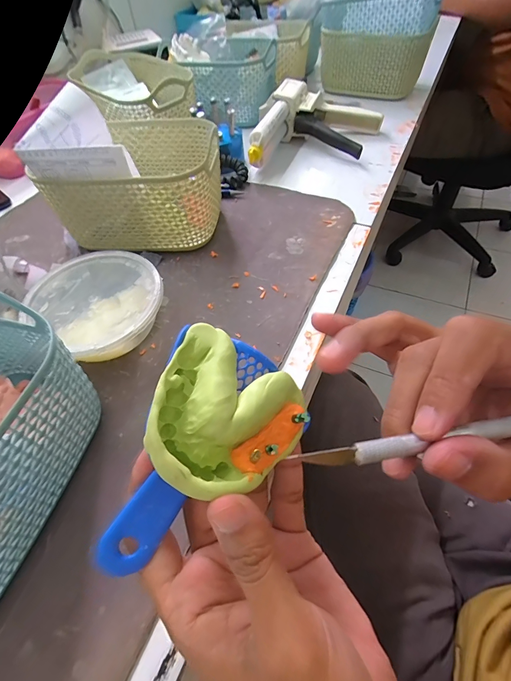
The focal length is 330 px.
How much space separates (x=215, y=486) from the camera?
0.416 ft

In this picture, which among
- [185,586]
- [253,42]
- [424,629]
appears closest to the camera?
[185,586]

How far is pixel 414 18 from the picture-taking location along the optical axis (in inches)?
18.24

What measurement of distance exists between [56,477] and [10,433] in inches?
2.11

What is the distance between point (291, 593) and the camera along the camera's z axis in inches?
4.85

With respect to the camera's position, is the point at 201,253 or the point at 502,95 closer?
the point at 201,253

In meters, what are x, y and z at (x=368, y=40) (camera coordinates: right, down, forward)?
(0.165, -0.438, 0.487)

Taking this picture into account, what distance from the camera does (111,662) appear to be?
0.536 feet

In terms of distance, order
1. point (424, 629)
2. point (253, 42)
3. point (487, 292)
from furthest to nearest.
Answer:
point (487, 292) → point (253, 42) → point (424, 629)

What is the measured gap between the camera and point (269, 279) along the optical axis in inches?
12.30

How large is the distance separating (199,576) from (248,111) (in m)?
0.563

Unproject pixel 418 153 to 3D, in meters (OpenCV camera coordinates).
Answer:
(0.516, -0.590, 1.054)

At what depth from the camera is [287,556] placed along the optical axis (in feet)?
0.527

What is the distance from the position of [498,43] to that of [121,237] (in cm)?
114.7

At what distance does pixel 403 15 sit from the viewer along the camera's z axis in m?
0.461

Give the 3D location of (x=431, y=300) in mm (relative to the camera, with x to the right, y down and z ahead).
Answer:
(675, -154, 1282)

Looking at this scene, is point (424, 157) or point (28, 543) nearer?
point (28, 543)

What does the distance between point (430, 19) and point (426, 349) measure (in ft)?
1.904

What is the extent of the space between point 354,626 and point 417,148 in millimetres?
1234

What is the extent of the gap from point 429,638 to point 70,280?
1.511 feet

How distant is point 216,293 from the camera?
30.6cm

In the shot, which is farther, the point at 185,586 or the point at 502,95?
the point at 502,95

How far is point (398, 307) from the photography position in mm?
1319
